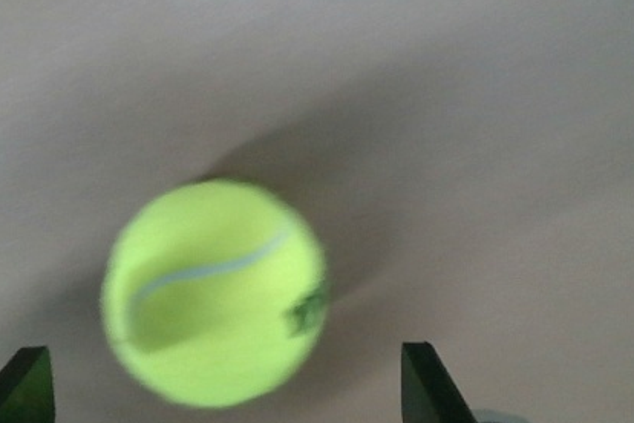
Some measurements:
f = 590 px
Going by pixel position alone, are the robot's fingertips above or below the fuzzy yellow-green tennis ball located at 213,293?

below

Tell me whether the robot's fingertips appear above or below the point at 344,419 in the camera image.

above

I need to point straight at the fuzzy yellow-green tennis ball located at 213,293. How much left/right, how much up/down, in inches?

left: 0.2 and up: 0.6

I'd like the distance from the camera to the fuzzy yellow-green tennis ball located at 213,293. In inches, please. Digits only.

6.7

